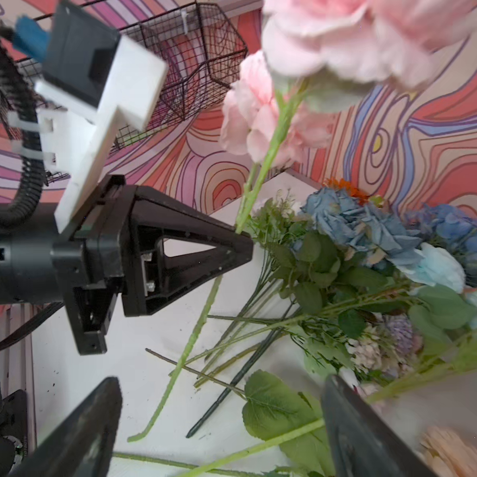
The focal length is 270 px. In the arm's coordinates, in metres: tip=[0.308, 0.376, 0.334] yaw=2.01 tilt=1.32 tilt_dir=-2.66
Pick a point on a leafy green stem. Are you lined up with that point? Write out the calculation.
Leafy green stem: at (271, 443)
Where the gripper would land if it went straight down: below the image
Error right in the image ≈ 0.015 m
Error up in the image ≈ 0.045 m
Image right, in the arm's axes = (cos(yaw), sin(yaw)) = (cos(2.01), sin(2.01)) = (-0.425, 0.905)
Image up, in the arm's axes = (-sin(yaw), cos(yaw)) = (-0.905, -0.425)
Move = error right × image right + error up × image up = 0.015 × (-0.425, 0.905) + 0.045 × (-0.905, -0.425) = (-0.047, -0.006) m
New position = tip + move = (0.308, 0.376) + (-0.047, -0.006) = (0.261, 0.370) m
Distance to move = √((-0.047)² + (-0.006)²) = 0.047 m
Lined up (within 0.02 m)? 0.047 ≥ 0.02, so no
